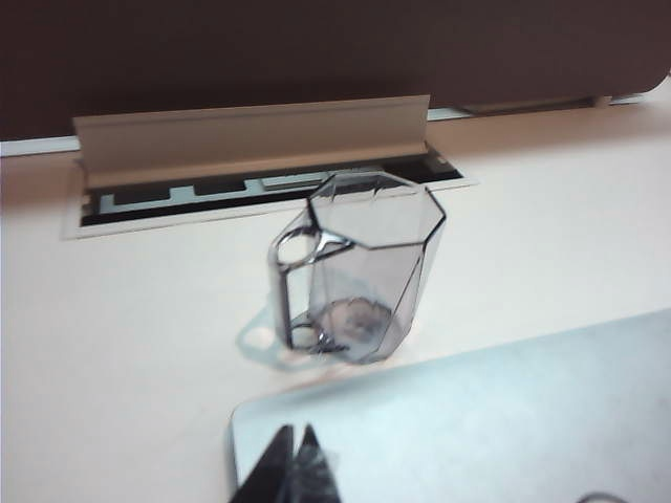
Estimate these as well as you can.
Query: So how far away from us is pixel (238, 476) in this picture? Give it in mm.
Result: 234 mm.
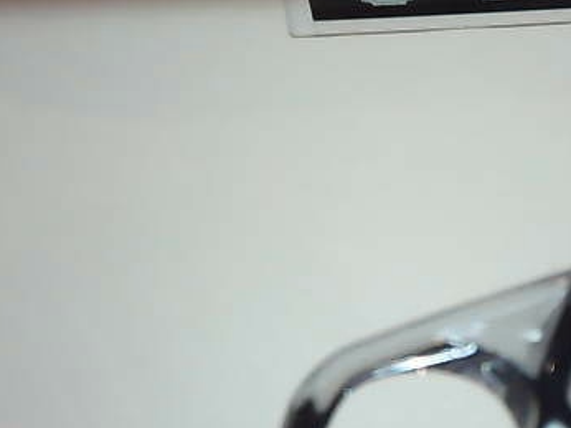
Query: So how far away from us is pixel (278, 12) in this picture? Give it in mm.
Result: 444 mm.
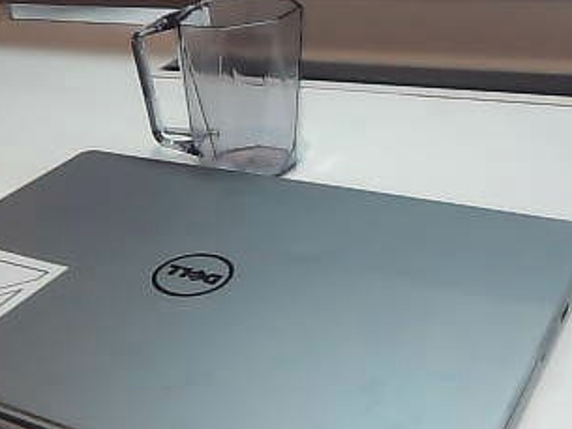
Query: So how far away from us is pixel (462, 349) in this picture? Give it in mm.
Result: 347 mm.
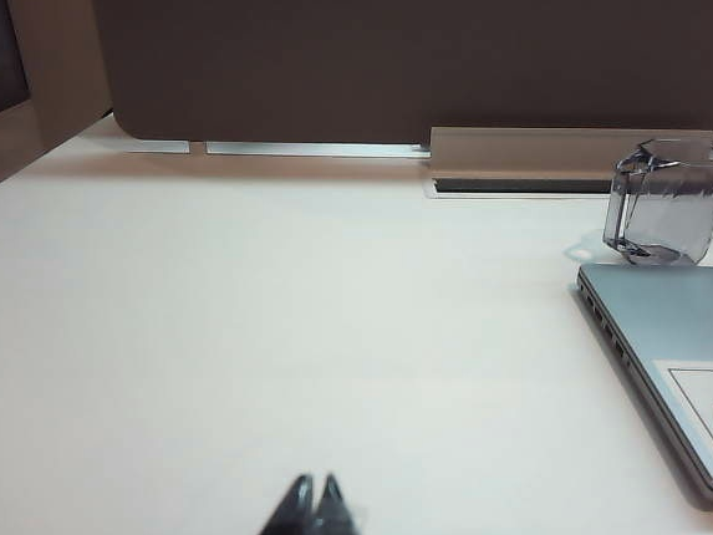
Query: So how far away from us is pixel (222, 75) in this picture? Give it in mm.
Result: 728 mm.
